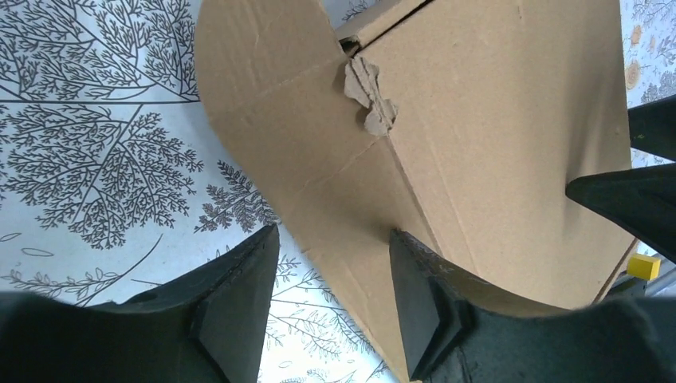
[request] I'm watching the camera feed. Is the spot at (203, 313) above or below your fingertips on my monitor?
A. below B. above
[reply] A
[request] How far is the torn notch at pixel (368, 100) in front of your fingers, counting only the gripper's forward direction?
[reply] 22 millimetres
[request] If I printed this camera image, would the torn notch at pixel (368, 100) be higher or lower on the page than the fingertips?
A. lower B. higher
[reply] B
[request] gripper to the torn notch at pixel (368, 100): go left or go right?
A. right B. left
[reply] A
